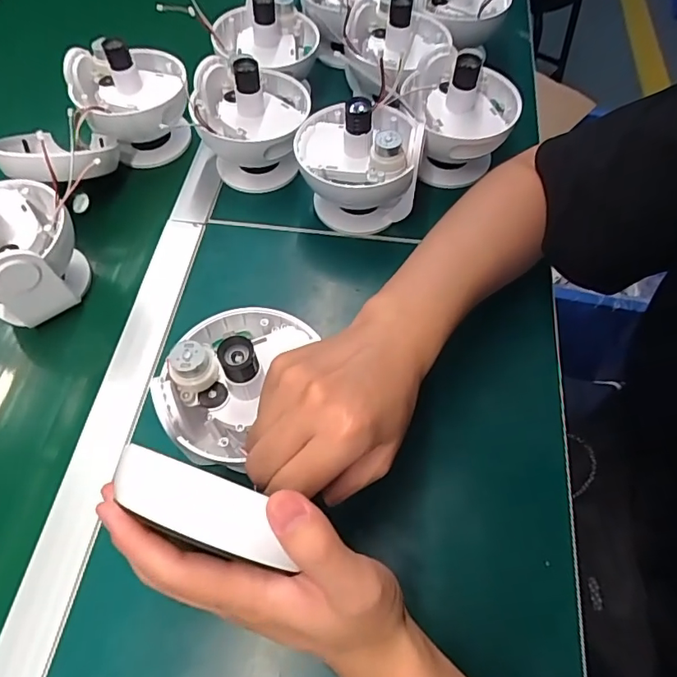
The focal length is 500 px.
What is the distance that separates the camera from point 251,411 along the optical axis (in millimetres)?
347

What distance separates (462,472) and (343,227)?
262 millimetres

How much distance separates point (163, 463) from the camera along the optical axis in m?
0.232

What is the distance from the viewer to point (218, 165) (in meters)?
0.537

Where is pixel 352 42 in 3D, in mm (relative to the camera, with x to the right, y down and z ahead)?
(16, -328, 556)

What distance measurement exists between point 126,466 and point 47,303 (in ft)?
0.843

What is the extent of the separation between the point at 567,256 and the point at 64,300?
0.427 metres

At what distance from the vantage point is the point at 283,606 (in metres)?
0.237

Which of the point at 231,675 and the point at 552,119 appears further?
the point at 552,119

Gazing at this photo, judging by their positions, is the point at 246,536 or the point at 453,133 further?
the point at 453,133

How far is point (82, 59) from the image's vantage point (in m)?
0.524

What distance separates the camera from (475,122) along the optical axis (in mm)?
485

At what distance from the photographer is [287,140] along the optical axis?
47.8 cm

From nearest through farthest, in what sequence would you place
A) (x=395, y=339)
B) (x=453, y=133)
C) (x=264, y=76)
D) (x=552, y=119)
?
(x=395, y=339), (x=453, y=133), (x=264, y=76), (x=552, y=119)

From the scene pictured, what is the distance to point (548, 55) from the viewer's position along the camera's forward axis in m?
1.457

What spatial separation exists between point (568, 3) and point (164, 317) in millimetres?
1408

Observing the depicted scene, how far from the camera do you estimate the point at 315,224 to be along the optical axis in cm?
51.6

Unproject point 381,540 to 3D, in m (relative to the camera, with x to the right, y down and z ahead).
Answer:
(0.032, 0.149, 0.370)

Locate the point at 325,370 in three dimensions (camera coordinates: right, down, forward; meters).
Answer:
(-0.007, 0.017, 0.277)

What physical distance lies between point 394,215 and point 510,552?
0.319 meters

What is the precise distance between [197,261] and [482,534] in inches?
14.11

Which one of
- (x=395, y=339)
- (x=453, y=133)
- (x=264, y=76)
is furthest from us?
(x=264, y=76)

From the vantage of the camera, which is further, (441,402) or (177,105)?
(177,105)
